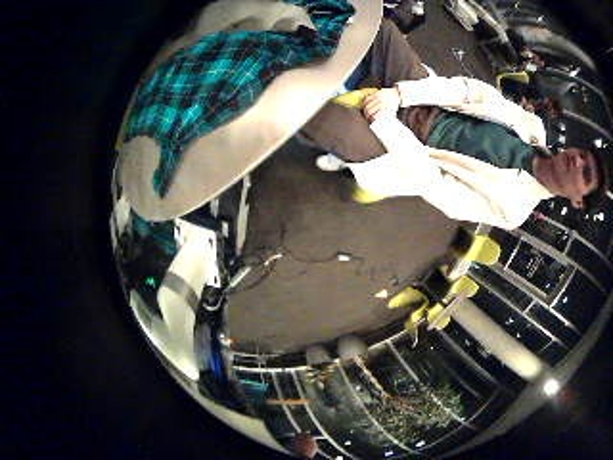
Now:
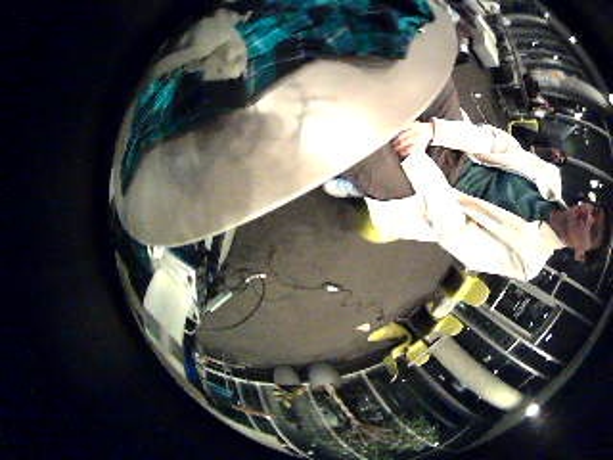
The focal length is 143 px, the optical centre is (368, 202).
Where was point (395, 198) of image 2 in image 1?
[370, 158]
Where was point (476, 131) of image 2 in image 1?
[445, 83]
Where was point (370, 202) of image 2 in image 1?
[352, 167]
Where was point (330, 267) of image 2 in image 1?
[339, 238]
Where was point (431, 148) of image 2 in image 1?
[402, 110]
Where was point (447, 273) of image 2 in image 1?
[456, 234]
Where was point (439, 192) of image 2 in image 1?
[410, 148]
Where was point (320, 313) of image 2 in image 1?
[338, 283]
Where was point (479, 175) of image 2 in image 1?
[452, 127]
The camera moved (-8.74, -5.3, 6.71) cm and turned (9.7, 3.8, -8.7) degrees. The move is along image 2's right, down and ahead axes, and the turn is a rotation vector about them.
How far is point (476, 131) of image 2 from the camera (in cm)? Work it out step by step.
In image 1: (445, 83)
Lens distortion: too large to triangulate
Estimated depth ≈ 39.3 cm
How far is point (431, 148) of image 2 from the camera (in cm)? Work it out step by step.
In image 1: (402, 110)
Lens distortion: too large to triangulate
Estimated depth ≈ 45.9 cm
